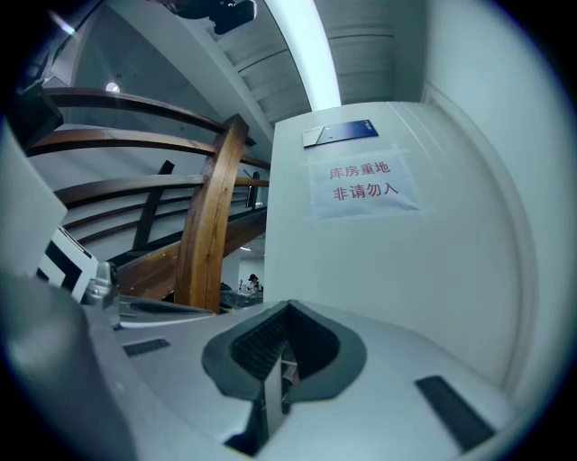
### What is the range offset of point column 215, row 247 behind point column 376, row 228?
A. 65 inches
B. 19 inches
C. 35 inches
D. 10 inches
D

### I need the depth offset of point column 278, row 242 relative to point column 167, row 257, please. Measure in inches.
-3 inches

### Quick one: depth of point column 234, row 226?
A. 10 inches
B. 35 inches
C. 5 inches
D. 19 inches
B

